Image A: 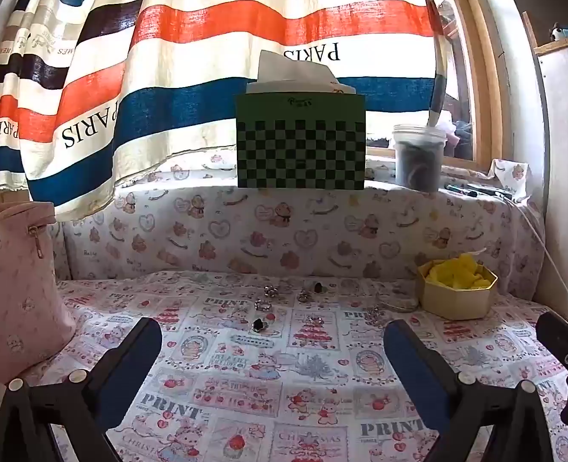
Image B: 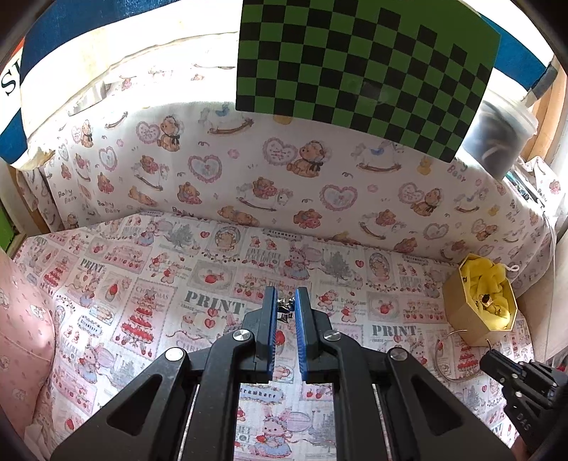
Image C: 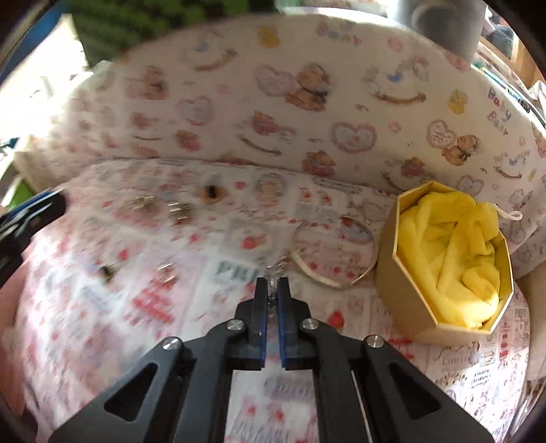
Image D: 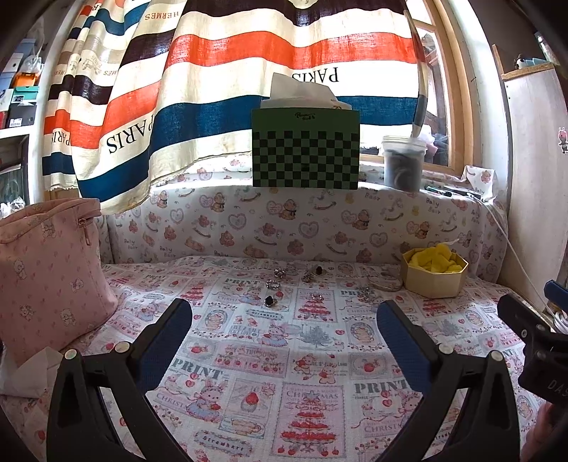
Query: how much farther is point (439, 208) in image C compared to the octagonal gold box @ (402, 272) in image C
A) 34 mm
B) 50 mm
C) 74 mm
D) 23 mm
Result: A
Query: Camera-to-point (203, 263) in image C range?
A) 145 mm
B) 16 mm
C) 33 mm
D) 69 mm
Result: A
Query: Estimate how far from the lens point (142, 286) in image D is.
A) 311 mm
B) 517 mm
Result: A
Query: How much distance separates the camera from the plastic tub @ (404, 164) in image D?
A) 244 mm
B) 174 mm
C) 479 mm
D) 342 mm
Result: D
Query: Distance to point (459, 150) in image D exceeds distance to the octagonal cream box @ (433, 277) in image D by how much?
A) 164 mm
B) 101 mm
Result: A
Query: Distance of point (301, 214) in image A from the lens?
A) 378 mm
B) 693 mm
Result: A
